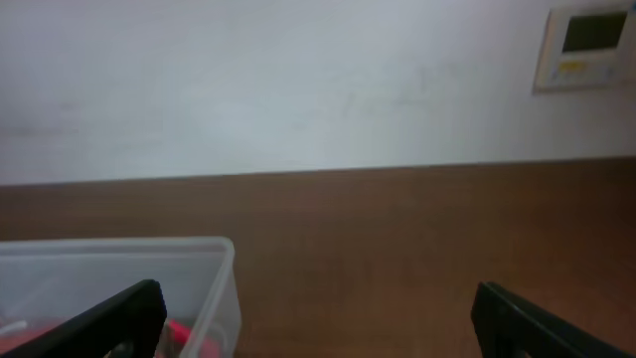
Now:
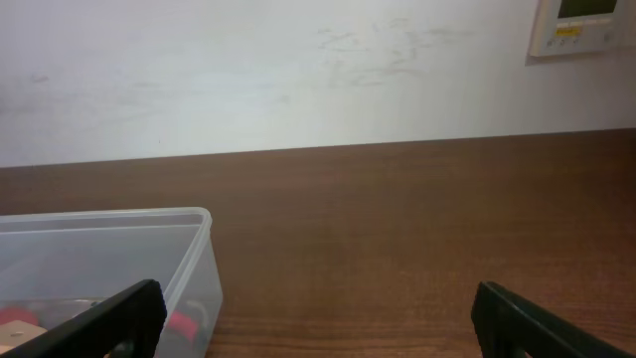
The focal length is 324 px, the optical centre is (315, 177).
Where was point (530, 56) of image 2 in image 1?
[535, 89]
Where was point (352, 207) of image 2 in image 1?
[362, 233]
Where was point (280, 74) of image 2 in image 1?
[294, 101]
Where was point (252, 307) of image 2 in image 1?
[269, 333]
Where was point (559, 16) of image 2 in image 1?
[563, 51]
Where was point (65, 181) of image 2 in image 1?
[85, 200]
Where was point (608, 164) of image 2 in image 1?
[613, 194]
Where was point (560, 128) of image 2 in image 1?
[566, 156]
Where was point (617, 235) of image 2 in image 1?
[621, 268]
